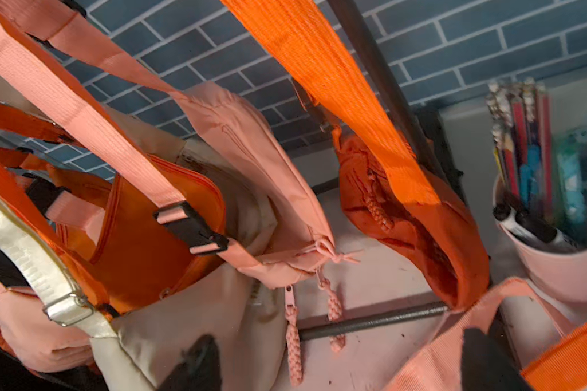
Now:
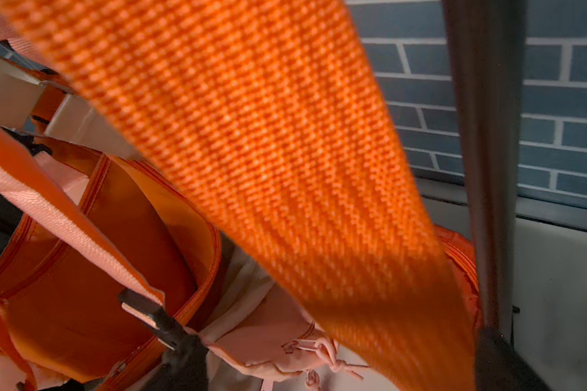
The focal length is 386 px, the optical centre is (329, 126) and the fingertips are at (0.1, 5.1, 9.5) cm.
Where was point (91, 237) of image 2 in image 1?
[128, 141]
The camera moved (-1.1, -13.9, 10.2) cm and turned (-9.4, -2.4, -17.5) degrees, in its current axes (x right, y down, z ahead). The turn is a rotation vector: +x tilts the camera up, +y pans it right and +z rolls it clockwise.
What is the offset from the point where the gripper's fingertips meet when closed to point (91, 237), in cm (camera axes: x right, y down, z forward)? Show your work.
Match in image 1: (128, 141)
Lens distortion: small
With the camera's turn undone = (128, 141) rotated by (9.4, 2.4, 17.5) degrees = (159, 20)
Parallax in y = 20 − 237 = -217 px
Pixels from centre = 20 − 126 = -106 px
Depth = (focal length × move down − pixels from centre × move ahead) / parallax = (386 × (-13.9) − (-106) × 10.2) / (-217) = (-5365.4 − (-1081.2)) / (-217) = -4284.2 / (-217) = 19.7 cm
Right of the camera ≈ -12.1 cm
Down from the camera ≈ 5.3 cm
From the fingertips = (right, down, depth) − fingertips = (-12.1, 5.3, 19.7) − (0.1, 5.1, 9.5) = (-12.2, 0.2, 10.2) cm
Would closing now pinch that exact spot? no
